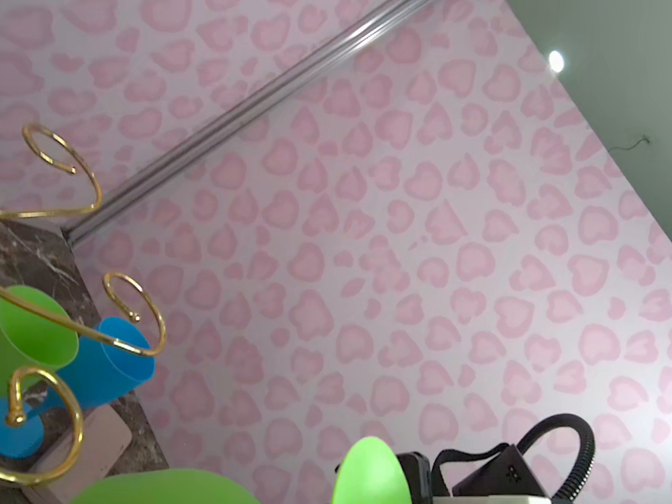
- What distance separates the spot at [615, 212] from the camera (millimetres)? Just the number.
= 774
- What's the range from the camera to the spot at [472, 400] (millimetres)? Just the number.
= 767
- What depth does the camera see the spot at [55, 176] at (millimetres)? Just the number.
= 830
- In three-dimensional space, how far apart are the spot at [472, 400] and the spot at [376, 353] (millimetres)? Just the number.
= 190
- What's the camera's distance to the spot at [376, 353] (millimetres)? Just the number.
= 818
